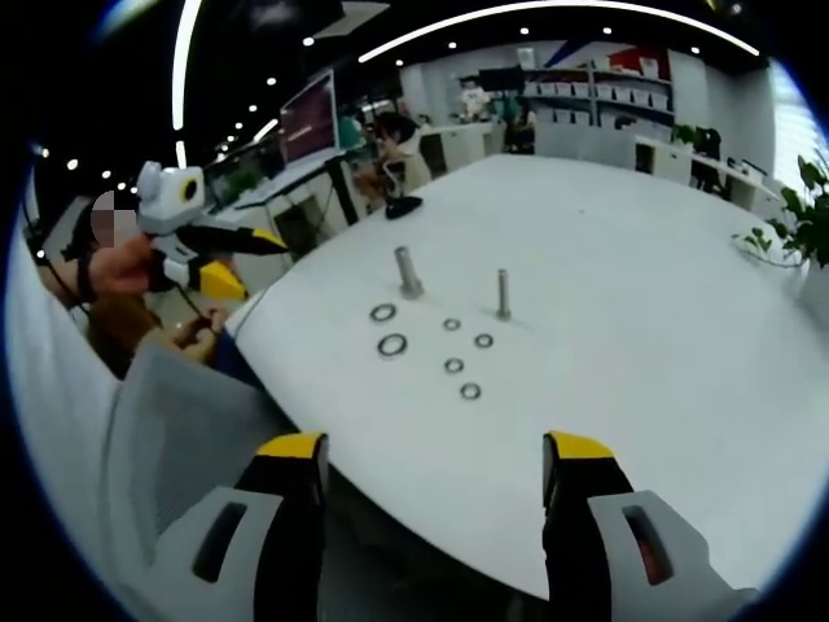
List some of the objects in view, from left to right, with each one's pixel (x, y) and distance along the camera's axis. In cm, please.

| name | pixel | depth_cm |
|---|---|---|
| green potted plant | [240, 182] | 311.1 |
| black computer monitor | [308, 121] | 61.0 |
| metal ring washer | [380, 314] | 35.3 |
| metal ring washer | [385, 347] | 30.6 |
| silver metal bolt | [411, 288] | 35.9 |
| metal ring washer | [472, 390] | 24.2 |
| silver metal bolt | [504, 314] | 29.9 |

